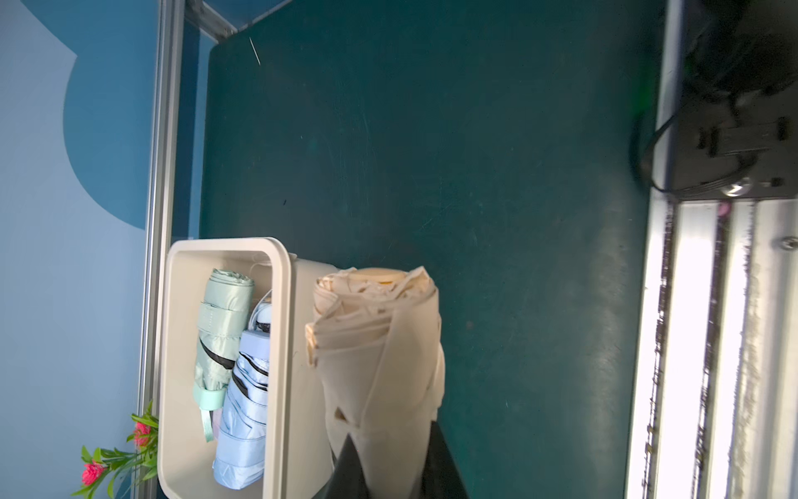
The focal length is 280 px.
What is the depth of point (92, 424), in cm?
45.6
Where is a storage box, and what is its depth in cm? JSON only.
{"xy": [297, 473], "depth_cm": 27.0}
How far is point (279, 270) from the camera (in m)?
0.248
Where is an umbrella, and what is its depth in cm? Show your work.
Pixel: (228, 288)
Opposite edges: (197, 351), (235, 359)
Size in pixels = sqrt((235 - 197)^2 + (359 - 351)^2) = 39 px
True size ≈ 4.9 cm
Distance from the camera = focal length * true size / size in pixels = 280 * 4.9 / 39 = 35.2 cm
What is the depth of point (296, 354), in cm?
26.1
